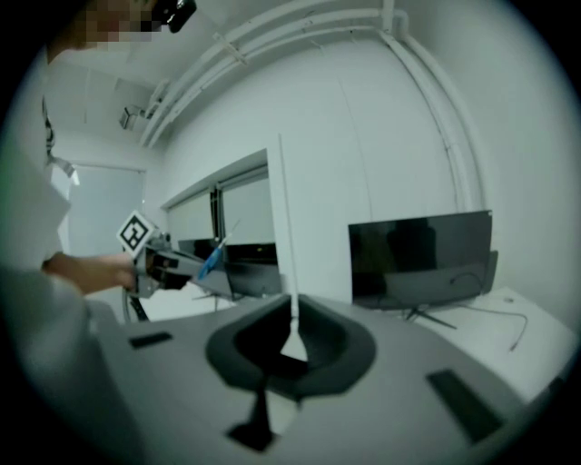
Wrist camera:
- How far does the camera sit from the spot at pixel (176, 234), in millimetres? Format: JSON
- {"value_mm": 1774}
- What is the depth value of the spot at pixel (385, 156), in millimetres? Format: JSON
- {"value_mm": 615}
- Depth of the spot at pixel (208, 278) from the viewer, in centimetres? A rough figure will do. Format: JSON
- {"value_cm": 81}
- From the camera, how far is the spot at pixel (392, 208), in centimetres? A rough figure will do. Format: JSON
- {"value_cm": 63}
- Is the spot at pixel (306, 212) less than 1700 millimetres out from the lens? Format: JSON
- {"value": true}
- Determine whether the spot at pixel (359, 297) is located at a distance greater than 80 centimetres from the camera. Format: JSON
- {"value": false}
